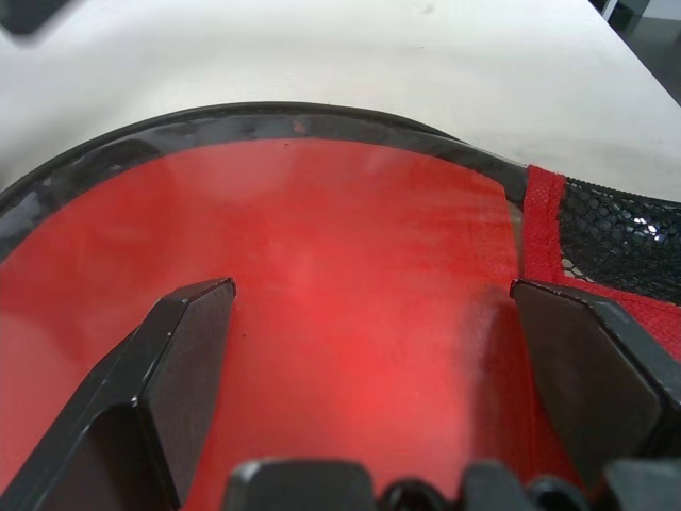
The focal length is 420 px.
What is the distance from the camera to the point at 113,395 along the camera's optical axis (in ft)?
0.188

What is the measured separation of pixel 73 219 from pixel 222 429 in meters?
0.080

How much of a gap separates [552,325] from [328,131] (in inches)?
4.09

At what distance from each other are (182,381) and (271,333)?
1.39 inches

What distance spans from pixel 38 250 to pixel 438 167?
0.402 ft

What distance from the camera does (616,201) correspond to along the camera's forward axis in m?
0.124

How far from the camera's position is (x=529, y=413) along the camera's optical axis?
89 millimetres

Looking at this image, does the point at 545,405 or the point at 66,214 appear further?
the point at 66,214

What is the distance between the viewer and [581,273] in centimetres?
11.3

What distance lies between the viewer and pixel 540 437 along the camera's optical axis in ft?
0.281

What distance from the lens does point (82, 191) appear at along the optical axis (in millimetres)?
130

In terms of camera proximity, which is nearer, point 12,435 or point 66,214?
point 12,435

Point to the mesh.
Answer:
[617, 238]

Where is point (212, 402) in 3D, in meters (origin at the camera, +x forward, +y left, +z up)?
(0.085, 0.026, -0.029)

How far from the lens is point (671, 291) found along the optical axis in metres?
0.107

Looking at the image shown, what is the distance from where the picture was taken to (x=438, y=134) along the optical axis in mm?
158

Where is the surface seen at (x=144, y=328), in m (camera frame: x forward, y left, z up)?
(0.068, 0.032, -0.011)
